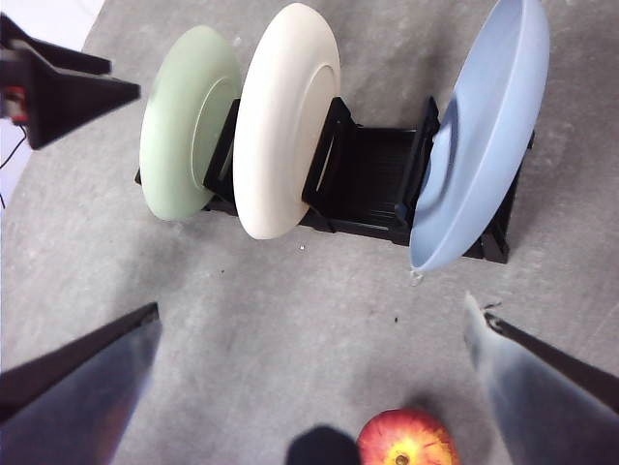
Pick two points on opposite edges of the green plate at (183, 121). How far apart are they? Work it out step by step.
Physical size ~ 18.9 cm
Edges: (161, 218), (212, 29)
Size in the image = sqrt((212 - 161)**2 + (218 - 29)**2) = 196 px
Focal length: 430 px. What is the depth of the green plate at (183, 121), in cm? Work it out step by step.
Distance = focal length * physical size / size in the image = 430 * 18.9 / 196 = 41.5 cm
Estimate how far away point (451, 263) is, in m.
0.38
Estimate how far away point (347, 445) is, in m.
0.37
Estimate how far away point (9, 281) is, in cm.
71.3
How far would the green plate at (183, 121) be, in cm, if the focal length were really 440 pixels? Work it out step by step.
Distance = focal length * physical size / size in the image = 440 * 18.9 / 196 = 42.4 cm
